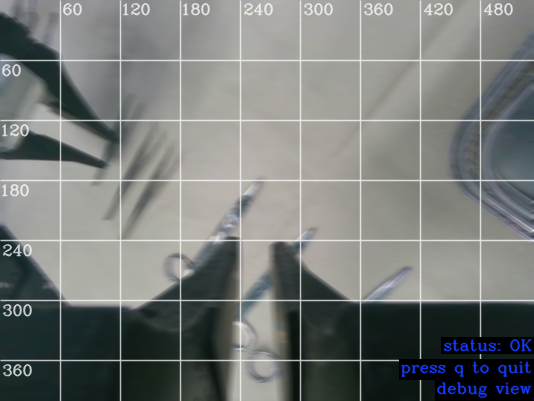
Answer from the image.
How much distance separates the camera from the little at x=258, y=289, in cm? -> 29.4 centimetres
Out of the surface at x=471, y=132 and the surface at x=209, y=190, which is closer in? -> The surface at x=471, y=132
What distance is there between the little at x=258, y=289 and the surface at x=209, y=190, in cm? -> 9.1 centimetres
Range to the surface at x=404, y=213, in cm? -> 23.9 centimetres
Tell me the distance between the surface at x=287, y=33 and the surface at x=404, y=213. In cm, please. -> 14.7 centimetres
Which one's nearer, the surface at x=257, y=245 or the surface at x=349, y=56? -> The surface at x=349, y=56
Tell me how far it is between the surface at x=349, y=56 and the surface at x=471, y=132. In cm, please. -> 11.0 centimetres
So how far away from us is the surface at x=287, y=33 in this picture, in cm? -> 25.4 centimetres
